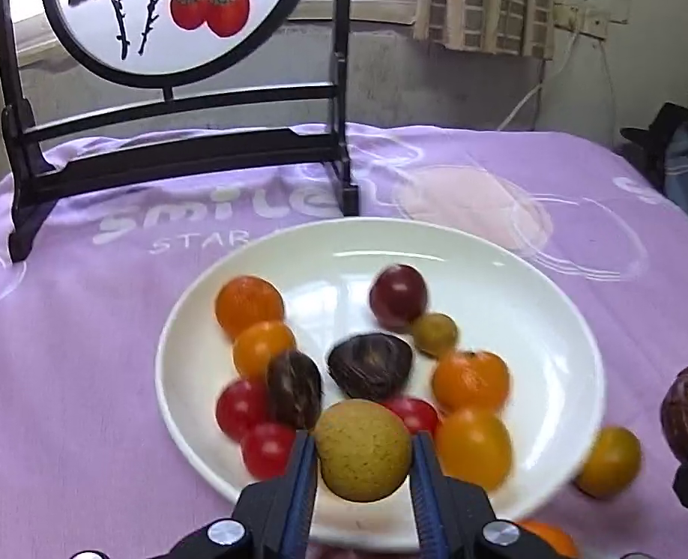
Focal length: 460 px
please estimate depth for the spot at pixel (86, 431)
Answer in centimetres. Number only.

22.4

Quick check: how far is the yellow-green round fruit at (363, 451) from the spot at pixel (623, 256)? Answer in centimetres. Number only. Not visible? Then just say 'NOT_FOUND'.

38.6

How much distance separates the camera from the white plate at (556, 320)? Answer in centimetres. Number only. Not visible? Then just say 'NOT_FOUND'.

27.6

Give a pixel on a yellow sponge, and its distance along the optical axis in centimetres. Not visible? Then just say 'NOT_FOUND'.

NOT_FOUND

